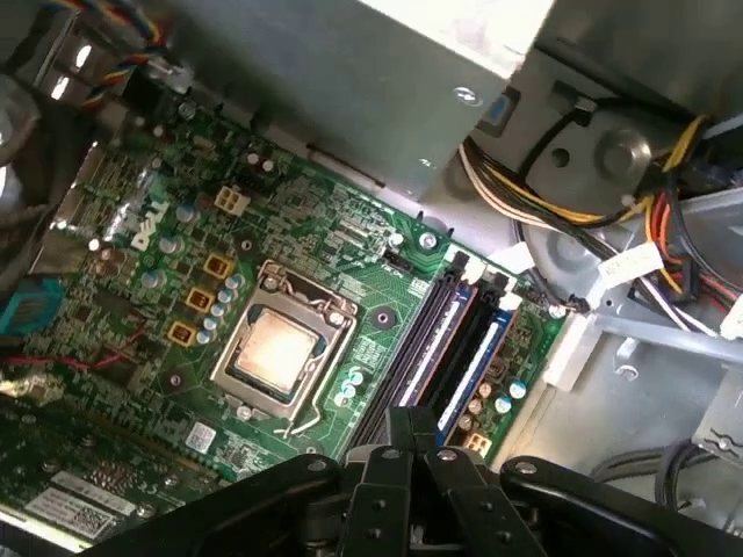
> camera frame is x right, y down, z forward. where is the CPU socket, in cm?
(-3.9, 2.7, 21.8)
